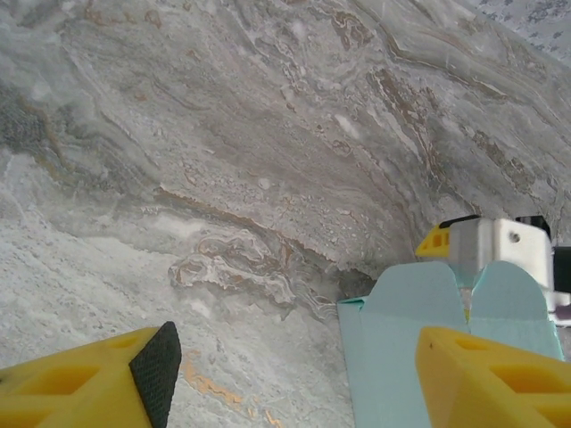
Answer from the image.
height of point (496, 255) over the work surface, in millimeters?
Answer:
145 mm
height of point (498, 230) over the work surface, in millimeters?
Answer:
147 mm
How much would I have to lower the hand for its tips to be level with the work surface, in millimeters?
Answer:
189 mm
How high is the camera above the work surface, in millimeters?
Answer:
278 mm
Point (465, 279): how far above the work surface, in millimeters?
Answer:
129 mm
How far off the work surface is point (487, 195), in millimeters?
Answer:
0 mm
